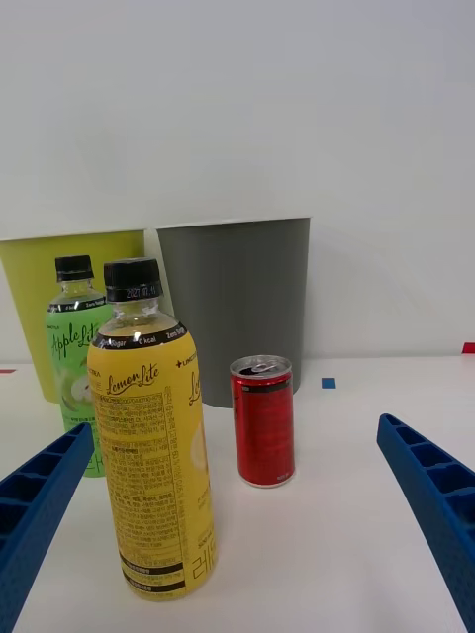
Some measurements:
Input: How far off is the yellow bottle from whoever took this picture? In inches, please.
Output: The camera is separated from the yellow bottle by 8.3 inches.
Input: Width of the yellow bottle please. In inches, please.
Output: For the yellow bottle, the width is 2.3 inches.
